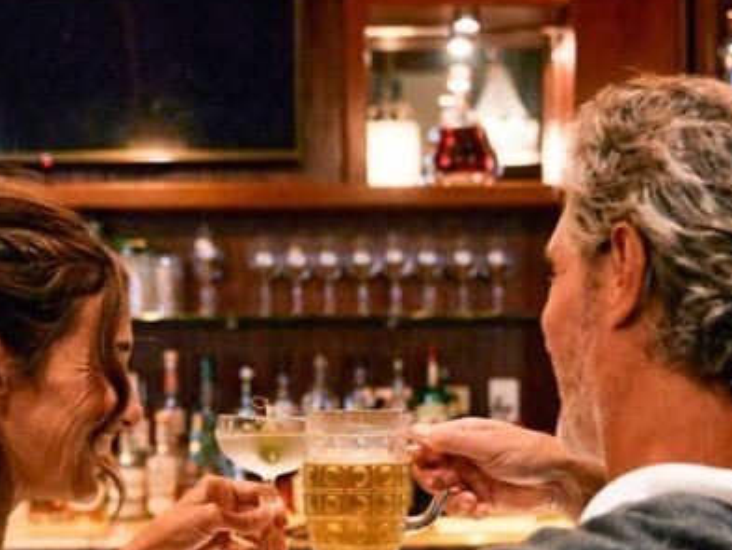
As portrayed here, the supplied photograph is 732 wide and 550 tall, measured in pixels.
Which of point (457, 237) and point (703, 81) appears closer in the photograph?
point (703, 81)

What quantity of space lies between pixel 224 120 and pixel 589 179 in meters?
3.57

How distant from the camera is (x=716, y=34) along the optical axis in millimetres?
4245

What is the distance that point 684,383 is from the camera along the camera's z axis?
3.32 feet

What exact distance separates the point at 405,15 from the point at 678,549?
3.77 metres

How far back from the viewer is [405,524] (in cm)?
162

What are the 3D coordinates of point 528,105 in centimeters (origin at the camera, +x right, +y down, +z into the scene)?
(53, -56, 474)

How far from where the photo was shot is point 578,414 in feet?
3.79

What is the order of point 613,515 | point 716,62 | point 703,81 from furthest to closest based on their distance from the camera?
point 716,62
point 703,81
point 613,515

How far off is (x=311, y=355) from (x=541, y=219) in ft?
2.80

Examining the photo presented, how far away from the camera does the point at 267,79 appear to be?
454 cm

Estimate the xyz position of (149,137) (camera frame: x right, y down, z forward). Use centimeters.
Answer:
(-69, -43, 455)

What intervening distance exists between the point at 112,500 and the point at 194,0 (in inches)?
62.7

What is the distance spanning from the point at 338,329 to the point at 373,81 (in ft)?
2.78

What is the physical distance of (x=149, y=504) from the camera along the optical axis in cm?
427

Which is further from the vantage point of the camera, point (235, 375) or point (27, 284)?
point (235, 375)

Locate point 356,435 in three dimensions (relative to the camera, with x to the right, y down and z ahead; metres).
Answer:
(-0.01, 0.18, 1.60)

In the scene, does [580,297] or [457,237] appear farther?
[457,237]

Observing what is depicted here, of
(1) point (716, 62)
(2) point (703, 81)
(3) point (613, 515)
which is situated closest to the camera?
(3) point (613, 515)

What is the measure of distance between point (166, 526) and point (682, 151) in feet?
2.12

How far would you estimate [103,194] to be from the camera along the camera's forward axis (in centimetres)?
426

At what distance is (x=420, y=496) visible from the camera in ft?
16.0

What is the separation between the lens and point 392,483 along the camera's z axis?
160 centimetres
